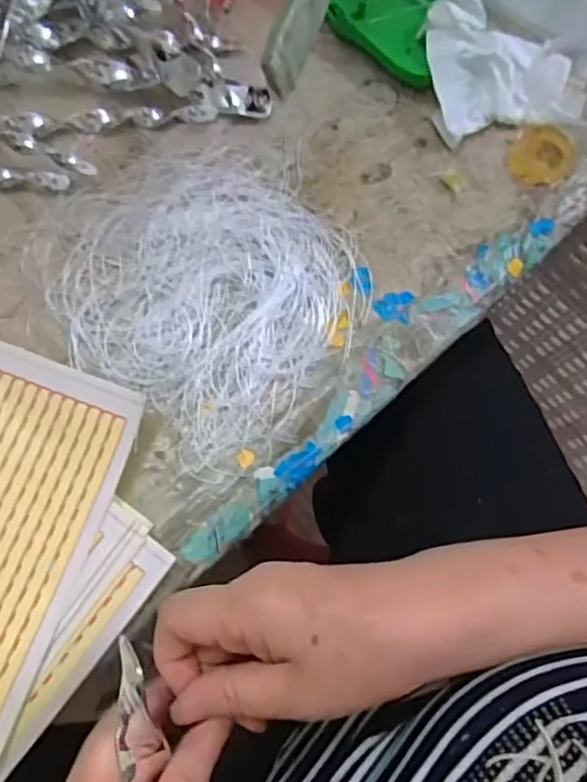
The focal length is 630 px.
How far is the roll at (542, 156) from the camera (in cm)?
44.7
